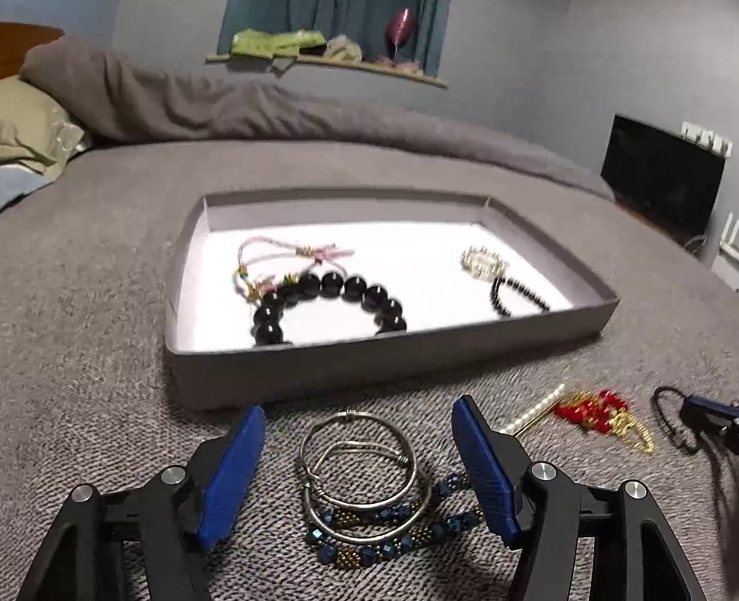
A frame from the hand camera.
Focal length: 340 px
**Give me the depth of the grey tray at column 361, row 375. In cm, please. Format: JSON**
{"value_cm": 14.5}

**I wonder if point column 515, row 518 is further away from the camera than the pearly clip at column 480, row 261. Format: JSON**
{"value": false}

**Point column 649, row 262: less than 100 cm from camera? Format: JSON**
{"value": true}

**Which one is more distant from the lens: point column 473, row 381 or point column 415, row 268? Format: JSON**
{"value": "point column 415, row 268"}

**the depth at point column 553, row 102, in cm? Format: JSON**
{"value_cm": 185.3}

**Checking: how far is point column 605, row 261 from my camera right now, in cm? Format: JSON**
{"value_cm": 36.4}

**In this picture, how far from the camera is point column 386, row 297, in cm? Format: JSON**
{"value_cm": 20.4}

